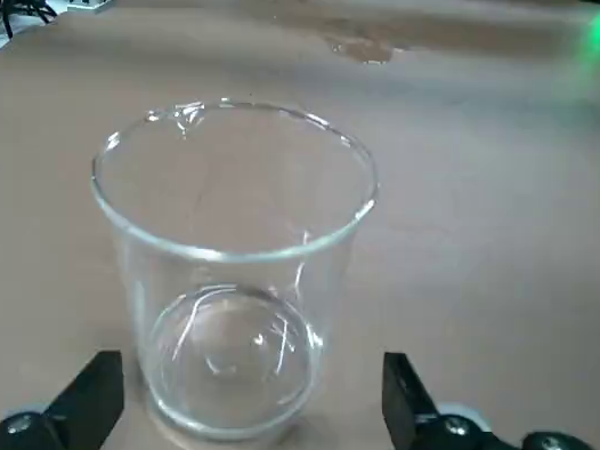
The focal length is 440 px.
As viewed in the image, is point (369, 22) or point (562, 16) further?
point (562, 16)

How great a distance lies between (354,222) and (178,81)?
0.925 ft

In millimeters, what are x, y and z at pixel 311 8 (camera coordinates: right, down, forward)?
(20, -364, 736)

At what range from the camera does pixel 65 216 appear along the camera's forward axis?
286 millimetres

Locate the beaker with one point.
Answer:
(238, 264)

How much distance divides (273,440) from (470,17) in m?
0.820

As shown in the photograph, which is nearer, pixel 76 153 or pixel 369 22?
pixel 76 153

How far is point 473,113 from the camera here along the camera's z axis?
48.2 cm

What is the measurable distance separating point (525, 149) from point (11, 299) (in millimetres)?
437

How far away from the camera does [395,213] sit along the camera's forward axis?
1.082 ft

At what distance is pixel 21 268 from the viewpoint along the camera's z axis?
249 millimetres

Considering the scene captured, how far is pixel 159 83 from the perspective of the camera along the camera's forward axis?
45.3 cm

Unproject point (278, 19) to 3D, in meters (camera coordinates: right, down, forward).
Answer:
(-0.033, -0.314, 0.667)

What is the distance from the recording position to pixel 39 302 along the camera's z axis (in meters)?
0.232

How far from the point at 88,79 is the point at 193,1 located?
1.087 feet

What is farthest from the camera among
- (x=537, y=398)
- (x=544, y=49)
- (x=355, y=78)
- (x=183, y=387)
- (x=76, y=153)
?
(x=544, y=49)

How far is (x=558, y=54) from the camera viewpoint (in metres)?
0.681

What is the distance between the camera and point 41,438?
0.090 m
